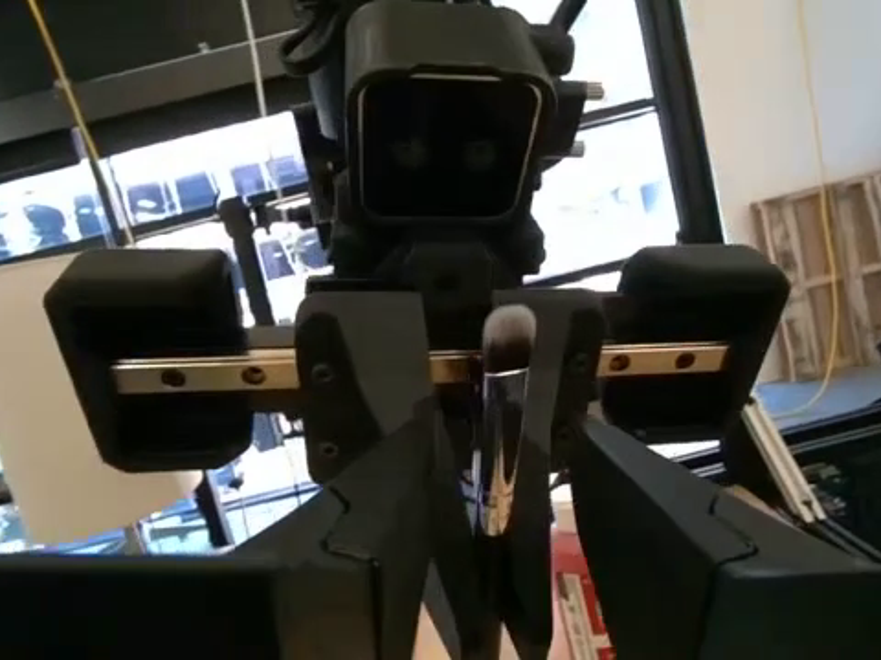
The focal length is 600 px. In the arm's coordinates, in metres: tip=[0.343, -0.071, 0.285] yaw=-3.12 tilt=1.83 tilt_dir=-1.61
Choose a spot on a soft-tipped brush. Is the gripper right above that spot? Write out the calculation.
Soft-tipped brush: pixel (500, 413)
Spot straight below the gripper: (503, 452)
Offset right in the picture: about 0.001 m
Offset up in the picture: about -0.001 m
Picture right, in the arm's axes = (cos(yaw), sin(yaw)) = (cos(-3.12), sin(-3.12)) = (-1.000, -0.022)
Picture up, in the arm's axes = (-sin(yaw), cos(yaw)) = (0.022, -1.000)
Move = offset right * picture right + offset up * picture up = 0.001 * (-1.000, -0.022) + (-0.001) * (0.022, -1.000) = (-0.001, 0.001) m
Goal = tip + move = (0.343, -0.071) + (-0.001, 0.001) = (0.342, -0.070) m
Length of the move = sqrt((-0.001)^2 + 0.001^2) = 0.001 m
Lined up (within 0.02 m)? 0.001 < 0.02, so yes
